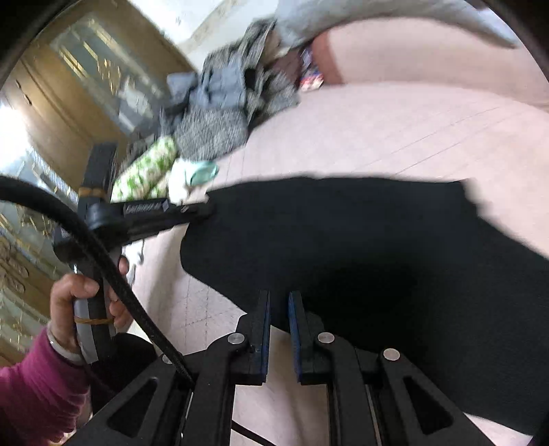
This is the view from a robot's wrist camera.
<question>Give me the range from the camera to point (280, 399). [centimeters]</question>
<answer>10.3cm</answer>
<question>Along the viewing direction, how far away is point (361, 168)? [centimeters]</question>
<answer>19.0cm</answer>
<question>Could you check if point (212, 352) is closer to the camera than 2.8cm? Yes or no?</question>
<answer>no</answer>
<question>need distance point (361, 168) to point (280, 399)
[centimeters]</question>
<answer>20.8cm</answer>
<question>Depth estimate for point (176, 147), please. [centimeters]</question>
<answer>49.6cm</answer>
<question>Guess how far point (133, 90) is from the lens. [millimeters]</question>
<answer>733mm</answer>
